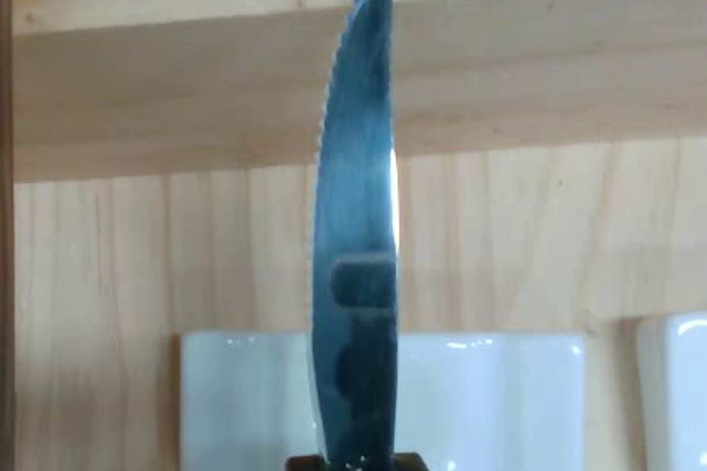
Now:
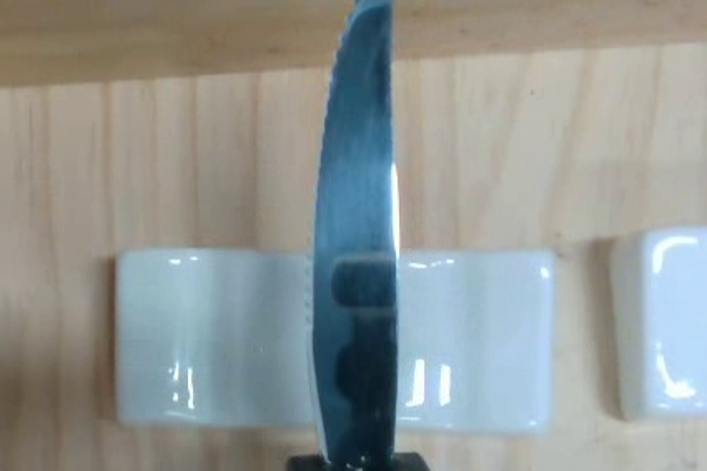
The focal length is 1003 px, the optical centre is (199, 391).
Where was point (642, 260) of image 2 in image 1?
[666, 336]
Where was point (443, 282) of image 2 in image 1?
[481, 359]
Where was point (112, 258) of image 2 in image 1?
[176, 337]
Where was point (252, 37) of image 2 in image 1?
[303, 139]
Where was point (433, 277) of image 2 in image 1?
[472, 355]
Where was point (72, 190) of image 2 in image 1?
[136, 273]
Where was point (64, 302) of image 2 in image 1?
[129, 376]
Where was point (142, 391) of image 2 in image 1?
[205, 462]
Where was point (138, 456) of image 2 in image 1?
out of view
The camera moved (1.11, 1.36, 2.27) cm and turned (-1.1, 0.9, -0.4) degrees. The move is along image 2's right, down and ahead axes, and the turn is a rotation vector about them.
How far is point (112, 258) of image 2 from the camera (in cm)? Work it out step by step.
Same point in image 1: (176, 337)
Lens distortion: small
With the camera's turn undone = (176, 337) rotated by (1.1, -0.9, 0.4) degrees = (161, 317)
Disparity in y = 317 - 258 = 59 px
Pixels from centre = 317 - 391 = -74 px
Depth = (focal length * move down - pixels from centre * move ahead) / disparity = (1003 * 1.36 - (-74) * 2.27) / 59 = (1364.08 - (-167.98)) / 59 = 1532.06 / 59 = 26.0 cm
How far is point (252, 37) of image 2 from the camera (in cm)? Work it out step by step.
Same point in image 1: (303, 139)
Lens distortion: small
With the camera's turn undone = (303, 139) rotated by (1.1, -0.9, 0.4) degrees = (289, 120)
Disparity in y = 120 - 37 = 83 px
Pixels from centre = 120 - 391 = -271 px
Depth = (focal length * move down - pixels from centre * move ahead) / disparity = (1003 * 1.36 - (-271) * 2.27) / 83 = (1364.08 - (-615.17)) / 83 = 1979.25 / 83 = 23.8 cm
